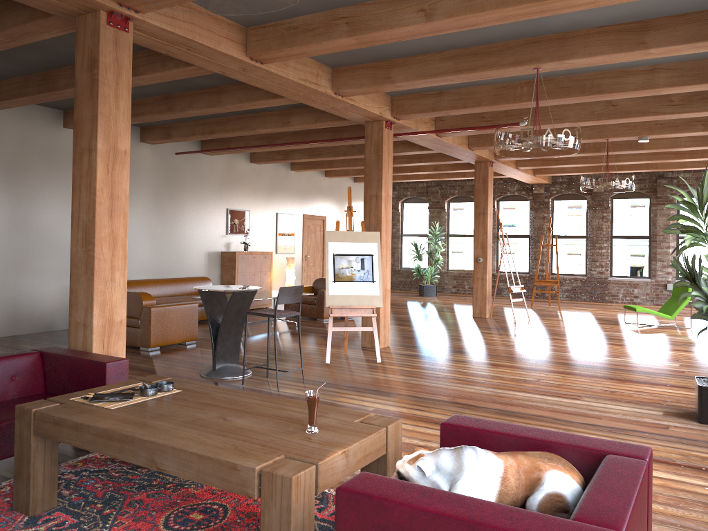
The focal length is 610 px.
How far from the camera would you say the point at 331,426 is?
284cm

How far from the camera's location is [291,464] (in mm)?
2344

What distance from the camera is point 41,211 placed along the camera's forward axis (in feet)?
30.1

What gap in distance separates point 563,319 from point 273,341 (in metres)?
6.22

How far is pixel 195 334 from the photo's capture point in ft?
27.5

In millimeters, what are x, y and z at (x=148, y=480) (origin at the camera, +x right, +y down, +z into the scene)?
(-1181, 1400, 3530)

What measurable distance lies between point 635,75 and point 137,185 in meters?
7.98

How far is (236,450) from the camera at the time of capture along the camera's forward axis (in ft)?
8.19

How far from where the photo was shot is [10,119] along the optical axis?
876 centimetres

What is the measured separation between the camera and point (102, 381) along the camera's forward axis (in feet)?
13.2

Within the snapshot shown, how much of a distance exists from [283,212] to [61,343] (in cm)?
682

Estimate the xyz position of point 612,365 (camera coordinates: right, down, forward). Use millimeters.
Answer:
(3118, 1544, 7376)

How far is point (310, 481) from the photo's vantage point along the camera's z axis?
91.3 inches

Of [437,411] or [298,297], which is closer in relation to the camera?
[437,411]

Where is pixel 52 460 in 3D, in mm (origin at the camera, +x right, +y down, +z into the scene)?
(-1542, 1145, 3137)

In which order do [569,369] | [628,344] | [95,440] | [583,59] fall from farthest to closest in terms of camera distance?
[628,344] → [569,369] → [583,59] → [95,440]

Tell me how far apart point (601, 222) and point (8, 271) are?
1308 centimetres

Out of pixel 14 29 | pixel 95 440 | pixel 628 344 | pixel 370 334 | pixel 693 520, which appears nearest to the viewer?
pixel 95 440

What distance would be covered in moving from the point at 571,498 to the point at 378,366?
4.92 m

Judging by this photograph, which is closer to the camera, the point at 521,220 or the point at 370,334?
the point at 370,334

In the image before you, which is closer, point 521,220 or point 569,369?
point 569,369

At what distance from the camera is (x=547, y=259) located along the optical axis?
14.3m

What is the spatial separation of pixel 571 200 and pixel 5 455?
14.9 metres
